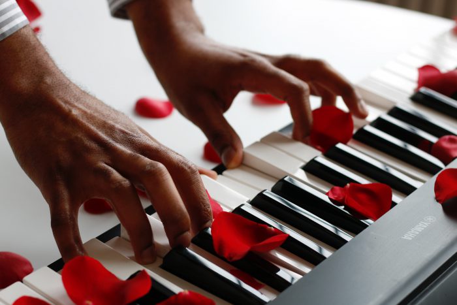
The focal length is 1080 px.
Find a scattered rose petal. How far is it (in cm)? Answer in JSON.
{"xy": [243, 236], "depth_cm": 74.1}
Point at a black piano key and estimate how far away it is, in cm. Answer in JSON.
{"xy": [249, 264], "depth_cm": 73.3}
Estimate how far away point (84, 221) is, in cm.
85.7
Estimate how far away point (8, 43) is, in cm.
83.0
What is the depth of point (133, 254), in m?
0.744
